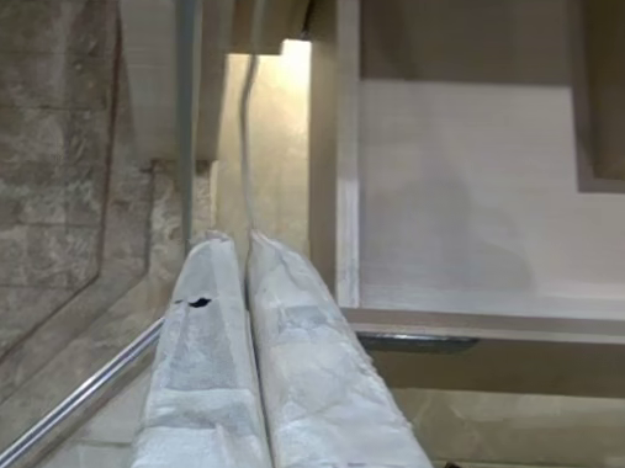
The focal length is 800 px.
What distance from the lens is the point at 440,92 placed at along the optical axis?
2.550 feet

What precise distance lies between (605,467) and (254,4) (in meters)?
0.646

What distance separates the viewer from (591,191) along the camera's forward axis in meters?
0.768

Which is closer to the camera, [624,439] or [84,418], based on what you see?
[84,418]

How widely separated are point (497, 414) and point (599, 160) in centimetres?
33.8

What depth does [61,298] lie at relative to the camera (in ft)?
2.948

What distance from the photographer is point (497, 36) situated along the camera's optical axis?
0.803 m

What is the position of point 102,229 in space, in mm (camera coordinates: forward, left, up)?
(939, 254, 6)

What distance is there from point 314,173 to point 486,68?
0.667 ft

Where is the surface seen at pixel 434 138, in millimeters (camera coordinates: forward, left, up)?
(762, -104, 85)

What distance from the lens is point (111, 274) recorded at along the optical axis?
920 mm

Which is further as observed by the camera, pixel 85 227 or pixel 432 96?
pixel 85 227

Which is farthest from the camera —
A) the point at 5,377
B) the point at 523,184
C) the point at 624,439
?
the point at 624,439

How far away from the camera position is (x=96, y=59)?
3.319ft

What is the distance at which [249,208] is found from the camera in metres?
0.969

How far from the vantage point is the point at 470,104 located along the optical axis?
0.777 meters

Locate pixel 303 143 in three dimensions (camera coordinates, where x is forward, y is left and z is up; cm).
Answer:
(103.1, 1.8, 11.2)

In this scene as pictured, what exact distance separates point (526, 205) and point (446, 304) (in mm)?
125

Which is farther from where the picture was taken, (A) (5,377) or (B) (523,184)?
(A) (5,377)

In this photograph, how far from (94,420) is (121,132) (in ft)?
1.171

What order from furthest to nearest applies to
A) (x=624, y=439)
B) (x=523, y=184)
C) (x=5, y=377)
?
(x=624, y=439), (x=5, y=377), (x=523, y=184)

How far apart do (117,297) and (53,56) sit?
1.099 feet

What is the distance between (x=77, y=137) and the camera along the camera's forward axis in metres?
0.972
